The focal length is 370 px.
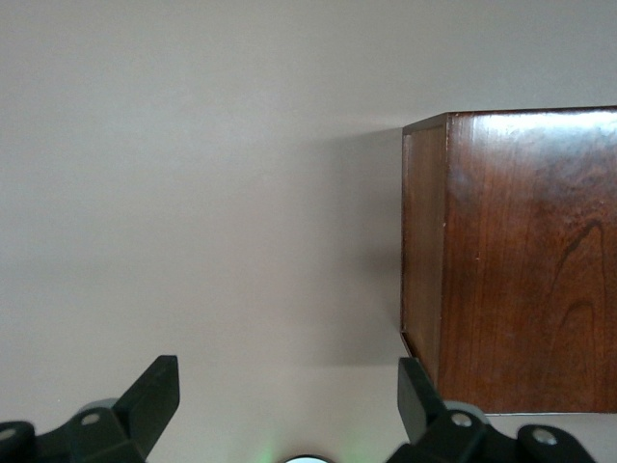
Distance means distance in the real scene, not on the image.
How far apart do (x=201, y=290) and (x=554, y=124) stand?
554 millimetres

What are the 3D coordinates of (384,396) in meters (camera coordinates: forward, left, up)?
(0.676, -0.132, -0.293)

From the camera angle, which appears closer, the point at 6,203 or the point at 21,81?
the point at 21,81

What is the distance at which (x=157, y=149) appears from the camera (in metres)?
0.599

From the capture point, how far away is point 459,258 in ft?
1.311

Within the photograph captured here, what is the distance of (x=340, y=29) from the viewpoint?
55.4cm

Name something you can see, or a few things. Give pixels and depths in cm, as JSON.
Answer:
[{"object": "box", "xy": [521, 260], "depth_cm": 39.7}]

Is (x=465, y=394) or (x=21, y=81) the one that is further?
(x=21, y=81)

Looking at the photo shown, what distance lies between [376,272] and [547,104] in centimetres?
36.8

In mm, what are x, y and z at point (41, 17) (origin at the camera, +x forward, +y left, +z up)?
(562, 408, 329)

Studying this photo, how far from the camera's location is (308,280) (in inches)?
25.01

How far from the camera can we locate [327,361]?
0.665 m

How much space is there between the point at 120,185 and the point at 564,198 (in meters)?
0.621

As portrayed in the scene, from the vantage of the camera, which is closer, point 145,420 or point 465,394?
point 145,420

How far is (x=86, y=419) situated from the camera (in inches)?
4.13

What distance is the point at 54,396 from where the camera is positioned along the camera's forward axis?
69.8 cm

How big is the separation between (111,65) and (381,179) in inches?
17.99

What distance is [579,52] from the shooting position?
21.58 inches
